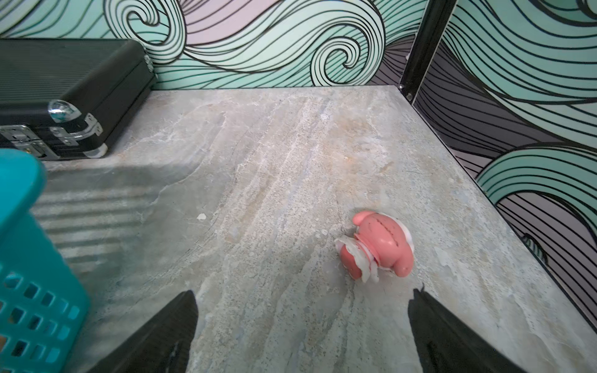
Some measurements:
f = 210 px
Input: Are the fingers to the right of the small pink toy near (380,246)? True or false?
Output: False.
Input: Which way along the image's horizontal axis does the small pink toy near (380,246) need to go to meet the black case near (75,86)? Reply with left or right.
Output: Left.
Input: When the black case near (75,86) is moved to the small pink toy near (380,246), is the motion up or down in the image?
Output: Down.
